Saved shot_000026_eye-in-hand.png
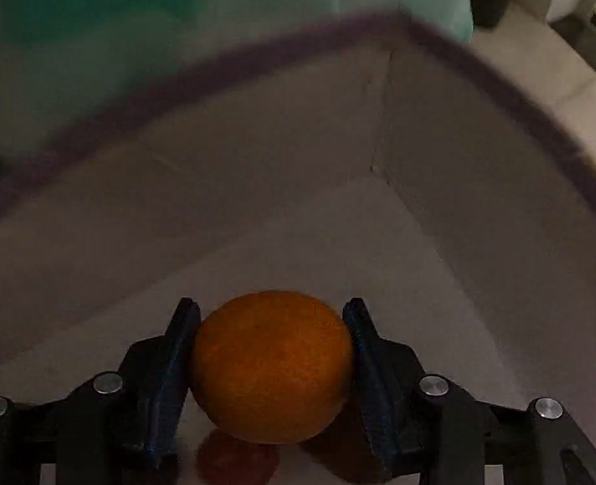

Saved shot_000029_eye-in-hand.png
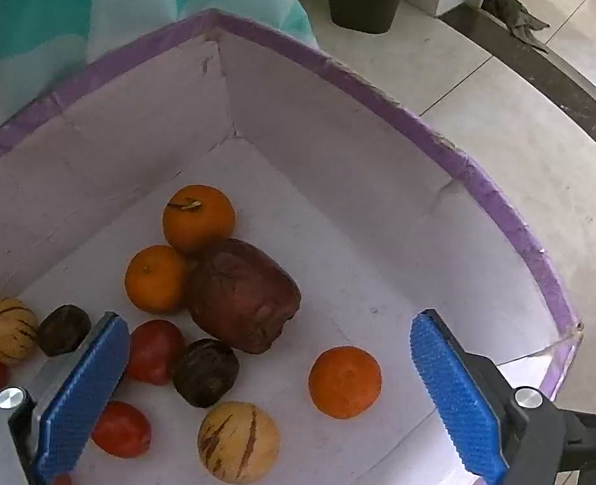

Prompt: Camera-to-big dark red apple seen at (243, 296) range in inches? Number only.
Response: 7.6

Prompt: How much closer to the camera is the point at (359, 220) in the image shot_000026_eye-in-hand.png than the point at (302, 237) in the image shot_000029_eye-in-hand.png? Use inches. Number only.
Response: 1.6

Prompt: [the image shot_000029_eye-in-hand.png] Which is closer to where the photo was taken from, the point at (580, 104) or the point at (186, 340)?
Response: point at (186, 340)

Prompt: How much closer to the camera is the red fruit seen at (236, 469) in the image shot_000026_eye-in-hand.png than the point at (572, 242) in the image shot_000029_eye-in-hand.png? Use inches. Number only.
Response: 22.3

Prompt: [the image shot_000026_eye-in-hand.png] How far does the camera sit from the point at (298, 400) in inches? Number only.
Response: 3.5

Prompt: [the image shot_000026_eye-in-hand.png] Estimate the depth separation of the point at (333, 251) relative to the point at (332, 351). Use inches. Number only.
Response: 4.7

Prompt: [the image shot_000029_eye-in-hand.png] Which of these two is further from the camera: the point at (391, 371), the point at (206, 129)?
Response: point at (206, 129)

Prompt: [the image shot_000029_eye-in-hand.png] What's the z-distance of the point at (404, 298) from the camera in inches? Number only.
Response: 9.4

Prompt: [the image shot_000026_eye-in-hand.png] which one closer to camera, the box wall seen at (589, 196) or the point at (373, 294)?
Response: box wall seen at (589, 196)

